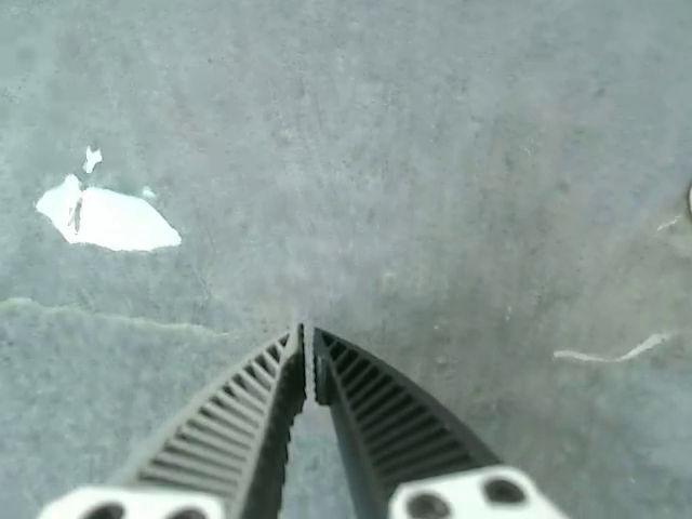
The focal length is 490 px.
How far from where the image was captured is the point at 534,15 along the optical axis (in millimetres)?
249

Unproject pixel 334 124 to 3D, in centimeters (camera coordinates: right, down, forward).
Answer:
(-0.4, -6.3, 22.8)

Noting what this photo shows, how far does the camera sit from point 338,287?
0.656 feet

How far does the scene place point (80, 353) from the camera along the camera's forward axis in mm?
191

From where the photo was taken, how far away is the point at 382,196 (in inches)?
8.45

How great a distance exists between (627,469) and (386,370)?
0.124 metres

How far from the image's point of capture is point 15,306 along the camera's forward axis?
7.75 inches

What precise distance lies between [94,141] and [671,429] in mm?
267

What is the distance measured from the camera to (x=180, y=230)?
0.208 metres

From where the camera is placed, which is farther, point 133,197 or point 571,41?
point 571,41

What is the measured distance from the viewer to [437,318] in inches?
7.70

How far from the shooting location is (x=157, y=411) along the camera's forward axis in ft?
0.602

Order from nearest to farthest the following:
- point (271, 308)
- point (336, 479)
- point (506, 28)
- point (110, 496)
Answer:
point (110, 496) < point (336, 479) < point (271, 308) < point (506, 28)

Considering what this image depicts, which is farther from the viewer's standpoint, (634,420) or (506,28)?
(506,28)

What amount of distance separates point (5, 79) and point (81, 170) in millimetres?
70

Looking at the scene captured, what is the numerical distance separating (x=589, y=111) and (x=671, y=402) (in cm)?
13.1

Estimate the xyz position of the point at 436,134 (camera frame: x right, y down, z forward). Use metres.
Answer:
(0.043, -0.058, 0.226)

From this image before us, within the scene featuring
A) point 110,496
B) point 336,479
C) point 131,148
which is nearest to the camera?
point 110,496

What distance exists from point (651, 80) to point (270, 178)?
18.8 centimetres

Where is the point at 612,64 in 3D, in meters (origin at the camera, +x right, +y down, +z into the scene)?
(0.131, -0.096, 0.238)

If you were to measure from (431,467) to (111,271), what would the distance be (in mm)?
166

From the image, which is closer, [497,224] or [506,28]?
[497,224]

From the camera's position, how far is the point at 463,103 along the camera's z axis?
232 mm
